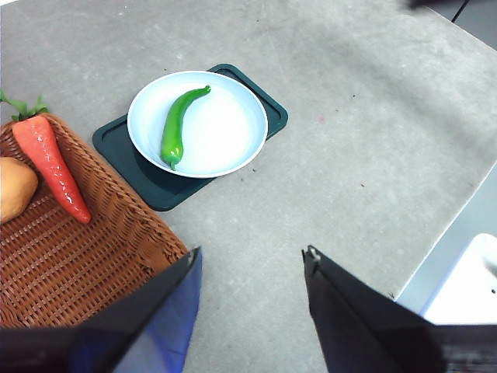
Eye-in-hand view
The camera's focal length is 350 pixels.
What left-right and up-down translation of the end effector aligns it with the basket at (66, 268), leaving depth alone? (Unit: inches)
Left 8.3 inches and down 6.0 inches.
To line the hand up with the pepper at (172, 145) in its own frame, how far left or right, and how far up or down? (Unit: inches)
Left 4.4 inches and down 1.7 inches.
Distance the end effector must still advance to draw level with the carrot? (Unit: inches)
11.4 inches.
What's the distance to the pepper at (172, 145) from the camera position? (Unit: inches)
18.9 inches.
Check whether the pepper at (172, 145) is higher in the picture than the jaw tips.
Yes.
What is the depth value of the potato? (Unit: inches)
15.5 inches.
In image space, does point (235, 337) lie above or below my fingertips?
Below.
